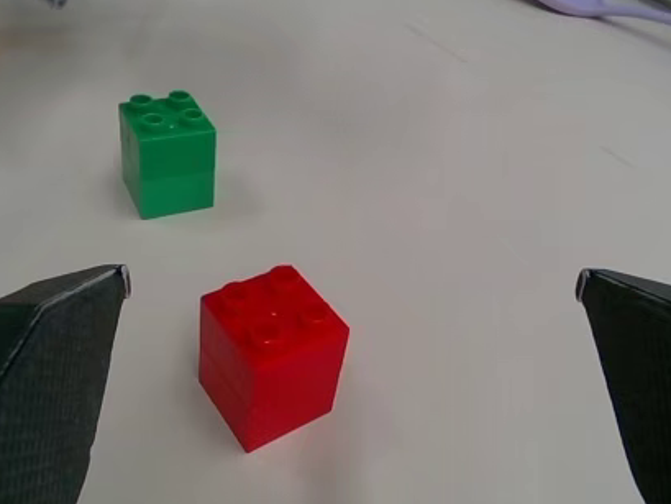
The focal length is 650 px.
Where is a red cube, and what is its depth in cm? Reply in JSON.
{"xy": [274, 340], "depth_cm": 16.3}
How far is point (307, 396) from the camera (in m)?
0.180
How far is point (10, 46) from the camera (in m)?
0.351
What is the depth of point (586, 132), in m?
0.370
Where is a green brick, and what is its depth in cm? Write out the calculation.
Pixel: (168, 135)
Opposite edges: (166, 97), (171, 212)
Size in the image = sqrt((171 - 166)**2 + (212 - 97)**2) = 115 px
Physical size ~ 4.5 cm
Distance from the camera = focal length * physical size / size in the image = 650 * 4.5 / 115 = 25.4 cm
